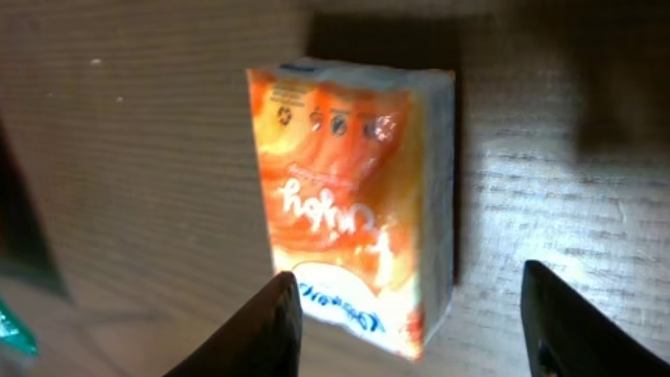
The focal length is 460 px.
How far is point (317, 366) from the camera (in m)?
0.187
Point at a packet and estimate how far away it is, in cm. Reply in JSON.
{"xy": [352, 121], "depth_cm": 10.1}
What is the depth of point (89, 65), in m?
0.186
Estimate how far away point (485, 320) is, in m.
0.142
